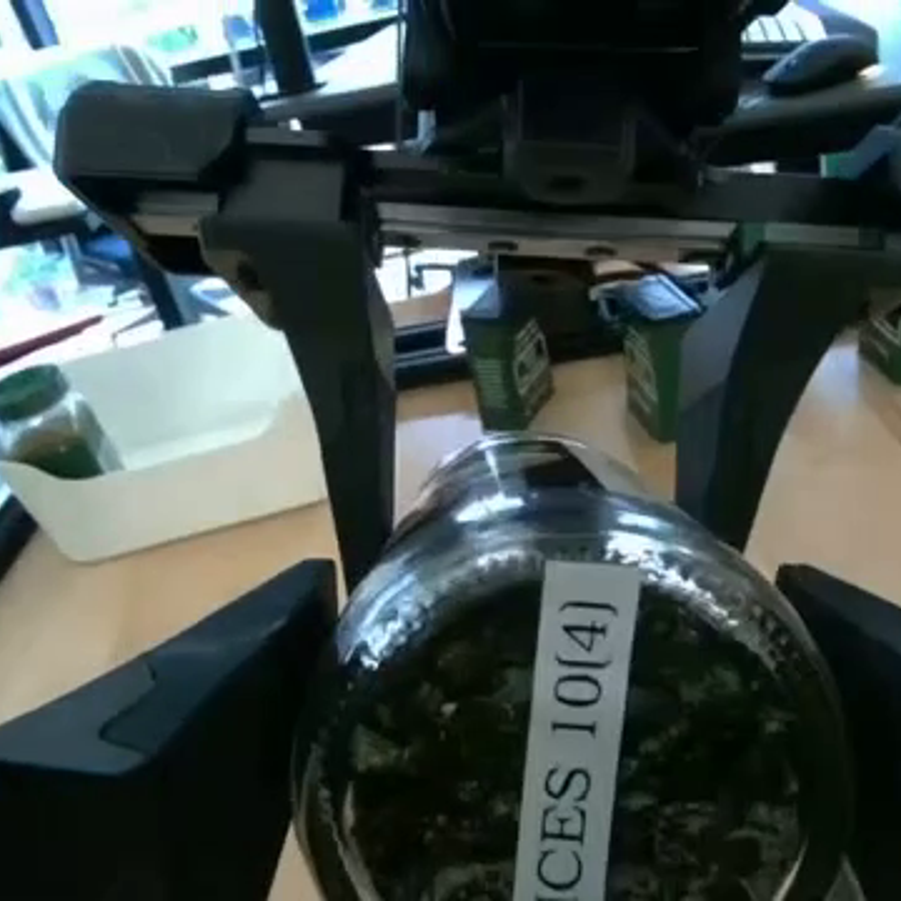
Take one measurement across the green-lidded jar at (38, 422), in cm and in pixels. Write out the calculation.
Physical span: about 6.2 cm
Edges: (13, 372), (65, 475)
Span in the image = sqrt((65 - 13)^2 + (475 - 372)^2) = 115 px
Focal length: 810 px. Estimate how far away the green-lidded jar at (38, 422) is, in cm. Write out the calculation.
Depth = focal length * physical span / span in the image = 810 * 6.2 / 115 = 43.7 cm
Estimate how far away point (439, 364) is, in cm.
56.8
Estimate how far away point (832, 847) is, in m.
0.07
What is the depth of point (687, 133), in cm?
14.5
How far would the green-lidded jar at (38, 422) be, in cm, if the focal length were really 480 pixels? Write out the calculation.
Depth = focal length * physical span / span in the image = 480 * 6.2 / 115 = 25.9 cm
